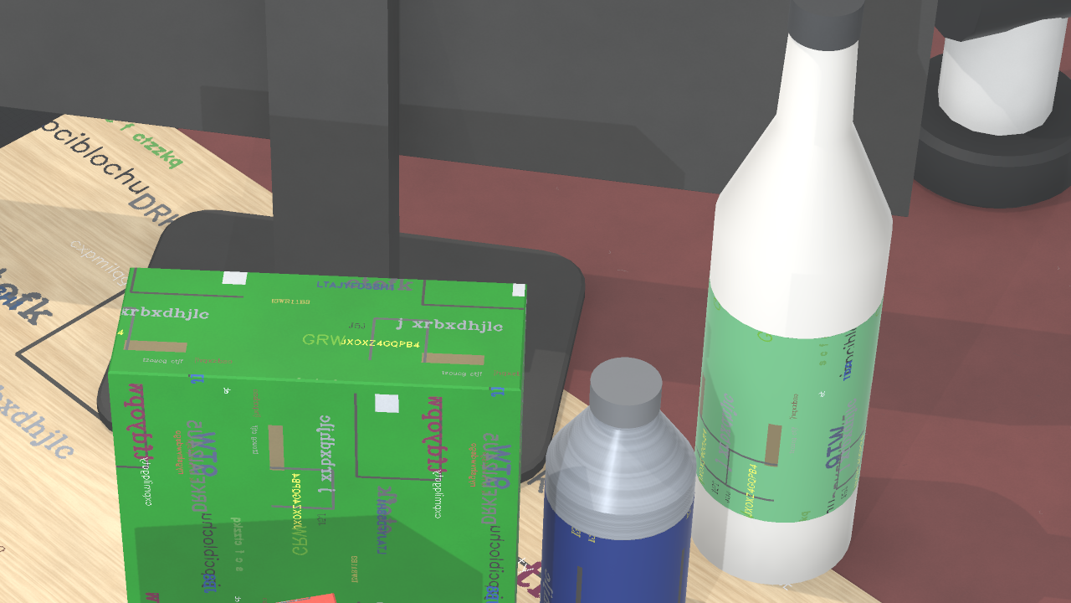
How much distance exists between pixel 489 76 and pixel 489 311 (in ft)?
0.64

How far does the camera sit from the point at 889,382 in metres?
1.50

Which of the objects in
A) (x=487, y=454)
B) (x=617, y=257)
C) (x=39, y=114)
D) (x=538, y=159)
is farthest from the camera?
(x=39, y=114)

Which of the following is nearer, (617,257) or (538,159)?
(538,159)

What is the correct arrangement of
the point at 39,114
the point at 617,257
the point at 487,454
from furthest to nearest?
the point at 39,114 → the point at 617,257 → the point at 487,454

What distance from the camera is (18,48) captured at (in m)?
1.41

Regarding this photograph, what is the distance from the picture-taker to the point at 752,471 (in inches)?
53.11

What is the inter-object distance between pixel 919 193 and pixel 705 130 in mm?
269

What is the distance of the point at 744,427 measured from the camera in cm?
133.5

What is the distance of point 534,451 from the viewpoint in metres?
1.44

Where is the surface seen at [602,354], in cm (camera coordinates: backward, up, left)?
(-151.0, -2.6, -3.3)

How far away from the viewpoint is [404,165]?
162.1cm

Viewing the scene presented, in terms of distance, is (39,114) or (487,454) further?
(39,114)

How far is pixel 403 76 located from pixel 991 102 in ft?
1.18

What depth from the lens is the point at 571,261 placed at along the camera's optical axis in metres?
1.55

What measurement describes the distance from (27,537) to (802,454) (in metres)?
0.36

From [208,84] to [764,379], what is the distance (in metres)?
0.30

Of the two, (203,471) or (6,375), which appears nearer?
(203,471)

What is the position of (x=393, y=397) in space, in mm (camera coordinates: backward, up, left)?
(-1185, -37, 55)

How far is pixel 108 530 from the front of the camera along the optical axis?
1.41 metres

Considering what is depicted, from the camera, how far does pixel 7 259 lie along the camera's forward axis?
5.090 ft

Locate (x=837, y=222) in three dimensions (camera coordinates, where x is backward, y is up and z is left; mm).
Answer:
(-1265, 33, -126)

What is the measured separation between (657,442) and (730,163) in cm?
17.1
